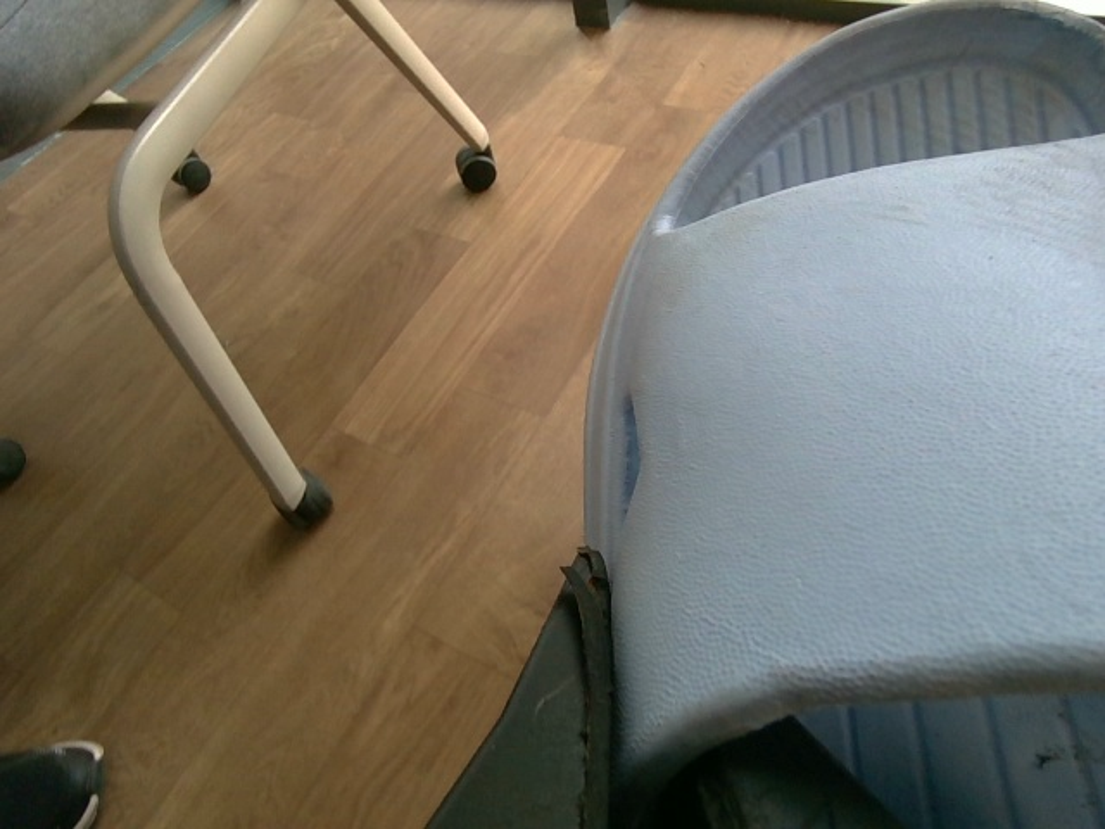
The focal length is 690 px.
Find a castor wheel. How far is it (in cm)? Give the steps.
Location: (473, 163)
Edge pixels: (470, 147), (484, 190)
Apparent size = sqrt((484 - 470)^2 + (190 - 147)^2) = 45 px
Actual size: about 5.2 cm
Distance from the camera = focal length * actual size / apparent size = 690 * 5.2 / 45 = 79.7 cm
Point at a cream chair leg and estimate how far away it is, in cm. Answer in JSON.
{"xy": [194, 104], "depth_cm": 45.3}
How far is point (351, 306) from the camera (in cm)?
81.7
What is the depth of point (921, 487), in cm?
6.1
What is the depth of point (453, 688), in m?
0.554
